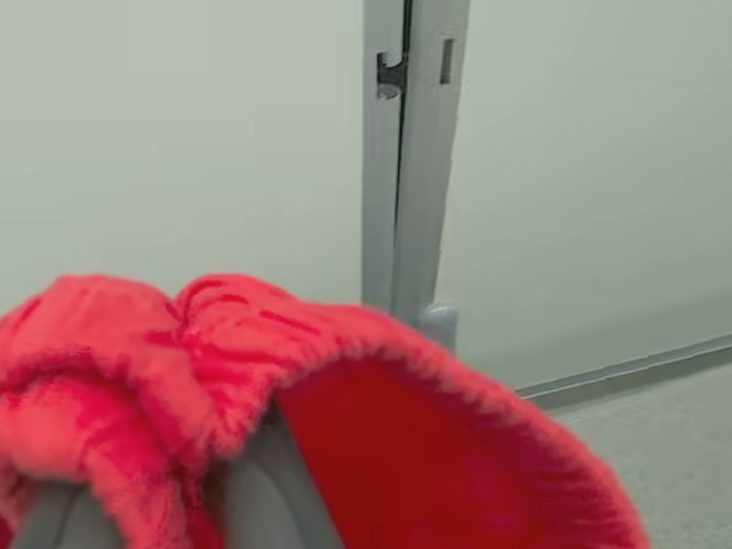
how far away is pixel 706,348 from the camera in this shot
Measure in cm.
85.7 cm or so.

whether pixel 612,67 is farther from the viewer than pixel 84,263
yes

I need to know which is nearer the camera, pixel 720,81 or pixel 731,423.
Should be pixel 731,423.

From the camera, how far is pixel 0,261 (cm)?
The depth is 46.8 cm.

